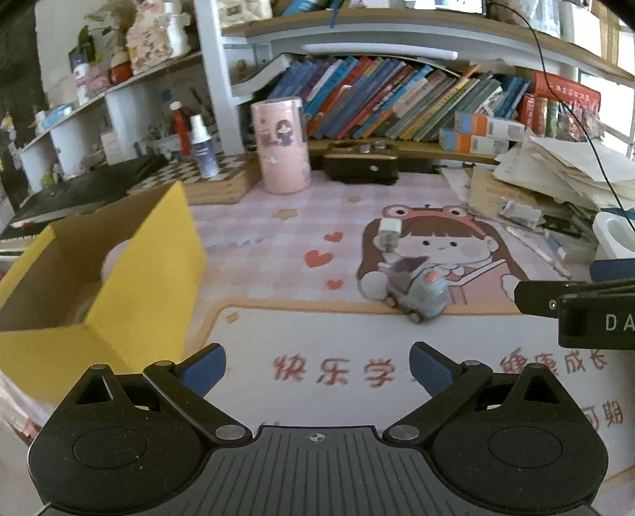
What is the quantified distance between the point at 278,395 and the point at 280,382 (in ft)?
0.041

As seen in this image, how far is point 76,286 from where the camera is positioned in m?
0.346

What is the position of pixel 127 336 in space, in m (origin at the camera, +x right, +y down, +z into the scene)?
(-0.136, 0.044, 0.176)

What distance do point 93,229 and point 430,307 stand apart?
0.418 meters

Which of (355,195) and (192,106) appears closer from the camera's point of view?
(355,195)

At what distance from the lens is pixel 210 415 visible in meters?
0.065

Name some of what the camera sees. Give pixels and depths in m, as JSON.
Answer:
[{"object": "yellow box", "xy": [130, 293], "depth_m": 0.189}, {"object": "small white charger", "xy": [389, 232], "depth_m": 0.343}, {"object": "desk mat", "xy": [317, 334], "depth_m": 0.269}, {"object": "grey toy car", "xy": [420, 293], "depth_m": 0.252}]

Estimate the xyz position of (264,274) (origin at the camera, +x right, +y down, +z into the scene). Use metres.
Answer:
(-0.064, 0.000, 0.343)

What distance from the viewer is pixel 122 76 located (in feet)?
1.742

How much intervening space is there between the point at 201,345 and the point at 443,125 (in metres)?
0.610

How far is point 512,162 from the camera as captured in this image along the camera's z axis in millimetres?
462

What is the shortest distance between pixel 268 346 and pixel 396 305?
0.420ft

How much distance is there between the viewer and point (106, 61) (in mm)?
523

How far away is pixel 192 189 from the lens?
0.496 meters

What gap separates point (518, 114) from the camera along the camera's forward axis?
1.558 feet

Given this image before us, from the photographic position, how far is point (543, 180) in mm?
392

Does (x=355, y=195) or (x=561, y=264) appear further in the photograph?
(x=355, y=195)

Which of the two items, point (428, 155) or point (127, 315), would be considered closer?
point (127, 315)
